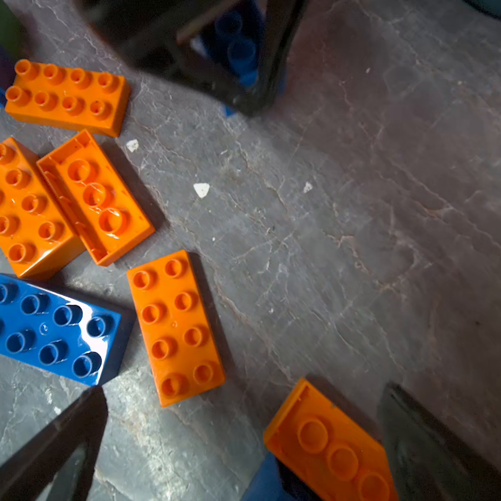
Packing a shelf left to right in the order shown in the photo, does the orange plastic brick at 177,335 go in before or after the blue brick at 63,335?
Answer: After.
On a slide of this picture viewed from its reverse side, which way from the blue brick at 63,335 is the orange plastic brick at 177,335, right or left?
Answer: Left.
